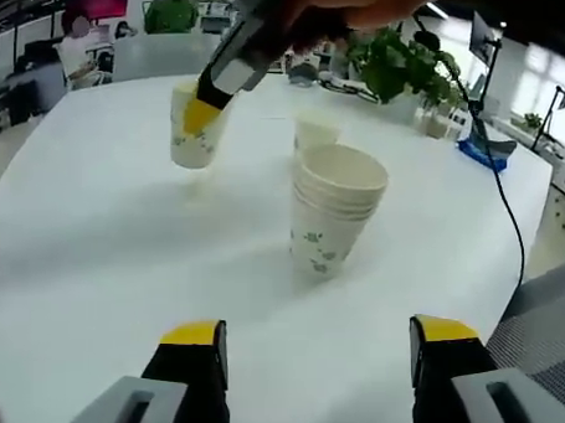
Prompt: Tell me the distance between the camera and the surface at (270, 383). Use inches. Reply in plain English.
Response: The surface at (270, 383) has a depth from the camera of 6.3 inches.

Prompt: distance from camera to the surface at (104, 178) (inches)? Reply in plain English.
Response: In camera coordinates, the surface at (104, 178) has a depth of 12.6 inches.

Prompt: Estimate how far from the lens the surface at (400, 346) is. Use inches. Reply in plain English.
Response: The scene depth at the surface at (400, 346) is 7.4 inches.

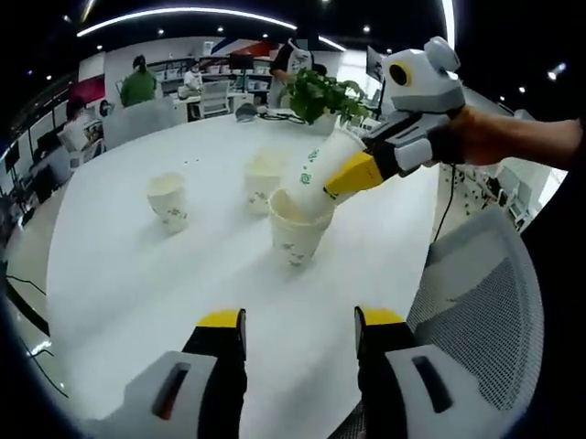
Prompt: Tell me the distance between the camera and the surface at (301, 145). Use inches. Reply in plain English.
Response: The surface at (301, 145) has a depth from the camera of 26.2 inches.

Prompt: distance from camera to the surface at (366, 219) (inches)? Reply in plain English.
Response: In camera coordinates, the surface at (366, 219) has a depth of 14.6 inches.

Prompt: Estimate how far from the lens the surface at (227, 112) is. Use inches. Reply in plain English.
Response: The scene depth at the surface at (227, 112) is 105.5 inches.

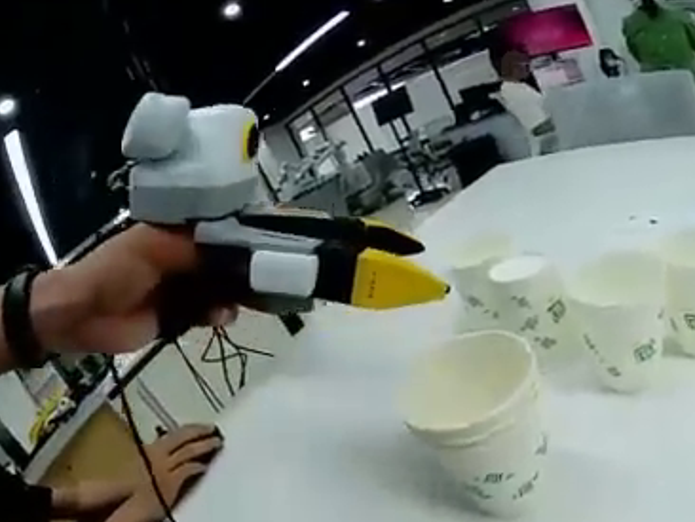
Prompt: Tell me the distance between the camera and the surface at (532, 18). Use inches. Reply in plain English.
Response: The surface at (532, 18) has a depth from the camera of 91.0 inches.

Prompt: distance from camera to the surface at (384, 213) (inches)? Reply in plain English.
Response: In camera coordinates, the surface at (384, 213) has a depth of 188.2 inches.

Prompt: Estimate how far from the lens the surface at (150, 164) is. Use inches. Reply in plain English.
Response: The scene depth at the surface at (150, 164) is 7.8 inches.

